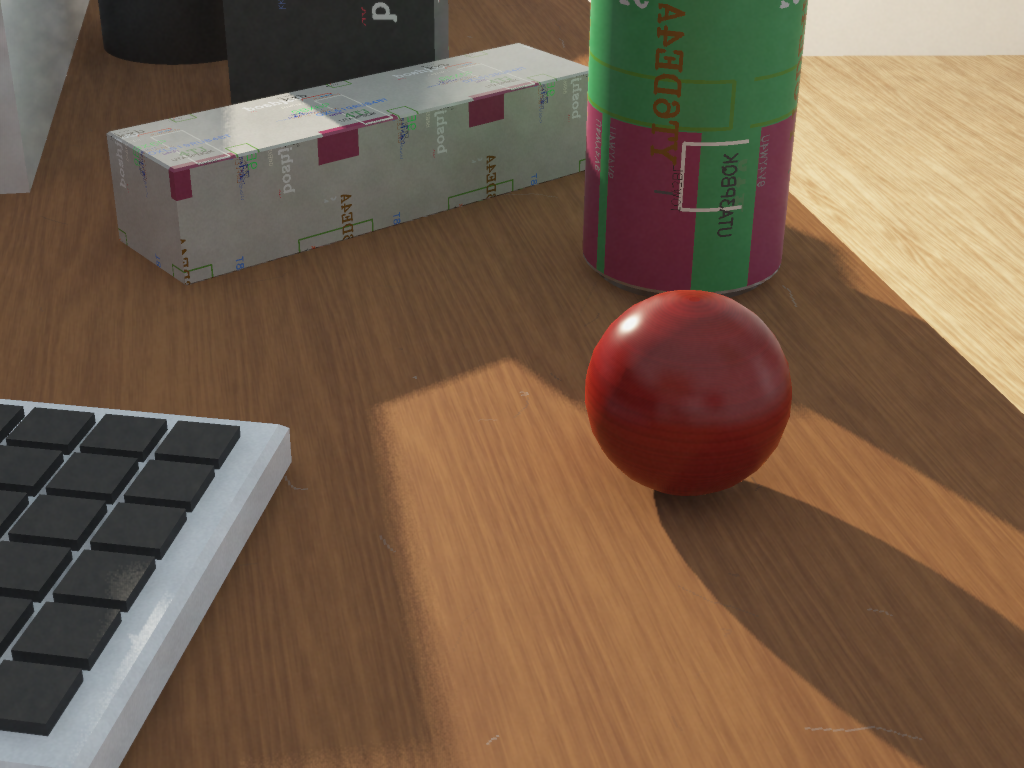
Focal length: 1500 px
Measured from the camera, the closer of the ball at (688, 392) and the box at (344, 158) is the ball.
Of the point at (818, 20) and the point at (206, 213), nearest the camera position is the point at (206, 213).
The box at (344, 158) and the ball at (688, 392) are 8 in apart.
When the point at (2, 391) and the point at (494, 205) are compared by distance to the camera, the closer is the point at (2, 391).
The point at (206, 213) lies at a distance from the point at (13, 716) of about 9 in.
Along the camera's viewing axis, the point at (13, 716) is 11 in out.
